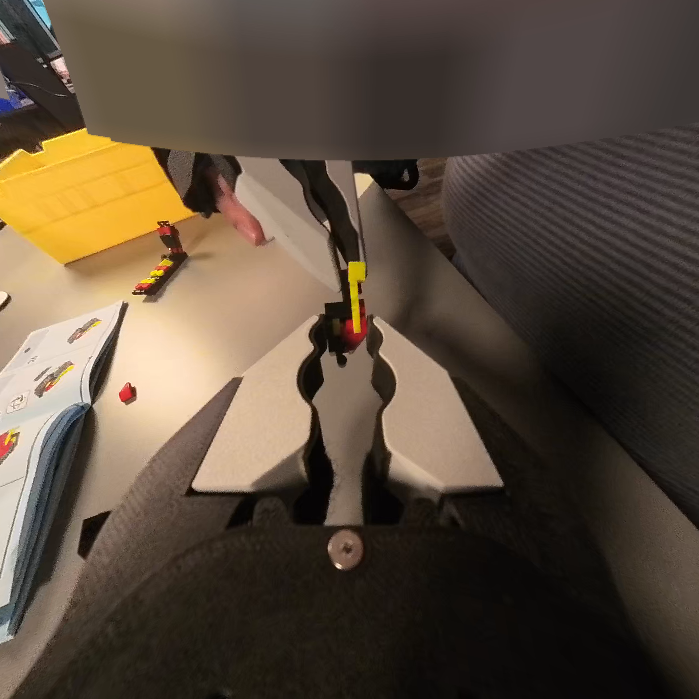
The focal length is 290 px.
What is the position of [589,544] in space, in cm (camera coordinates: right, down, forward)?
(4.5, 3.6, 5.5)

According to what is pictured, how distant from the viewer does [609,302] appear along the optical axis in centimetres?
12.3

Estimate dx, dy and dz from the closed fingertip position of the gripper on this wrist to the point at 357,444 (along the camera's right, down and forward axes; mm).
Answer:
(5, 71, 20)

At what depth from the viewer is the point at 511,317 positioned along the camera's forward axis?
0.20m

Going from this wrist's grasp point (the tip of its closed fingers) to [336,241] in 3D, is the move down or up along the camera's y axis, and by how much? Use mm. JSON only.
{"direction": "up", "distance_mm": 40}

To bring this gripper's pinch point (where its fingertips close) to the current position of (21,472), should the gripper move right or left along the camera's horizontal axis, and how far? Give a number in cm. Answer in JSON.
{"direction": "left", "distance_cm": 19.7}

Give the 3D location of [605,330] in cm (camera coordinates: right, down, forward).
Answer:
(11.2, -0.8, 12.8)

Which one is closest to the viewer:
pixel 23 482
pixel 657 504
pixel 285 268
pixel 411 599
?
pixel 411 599

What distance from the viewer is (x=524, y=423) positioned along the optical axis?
6.39 inches

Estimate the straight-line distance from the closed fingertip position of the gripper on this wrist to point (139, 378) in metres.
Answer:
0.20

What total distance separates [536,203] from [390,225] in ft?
0.61

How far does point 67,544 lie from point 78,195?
388mm

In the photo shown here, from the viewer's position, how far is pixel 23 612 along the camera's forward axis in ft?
0.48

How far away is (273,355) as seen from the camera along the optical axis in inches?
4.12

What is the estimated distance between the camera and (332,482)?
0.16 metres

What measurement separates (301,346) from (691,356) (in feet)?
0.44

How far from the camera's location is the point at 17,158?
1.365 ft

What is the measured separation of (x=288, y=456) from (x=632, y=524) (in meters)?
0.16

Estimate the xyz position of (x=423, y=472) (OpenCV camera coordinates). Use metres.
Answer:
(0.017, 0.028, 0.067)

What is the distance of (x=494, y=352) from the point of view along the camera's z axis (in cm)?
19.4

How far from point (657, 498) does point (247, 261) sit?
0.35m

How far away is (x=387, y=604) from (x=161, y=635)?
3.2 centimetres

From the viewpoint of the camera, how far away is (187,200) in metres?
0.14

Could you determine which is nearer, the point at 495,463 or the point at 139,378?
the point at 495,463

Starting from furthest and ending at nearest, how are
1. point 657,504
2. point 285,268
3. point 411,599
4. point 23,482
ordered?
point 285,268 > point 23,482 > point 657,504 > point 411,599

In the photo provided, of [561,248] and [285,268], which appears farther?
[285,268]

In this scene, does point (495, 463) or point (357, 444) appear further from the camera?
point (357, 444)
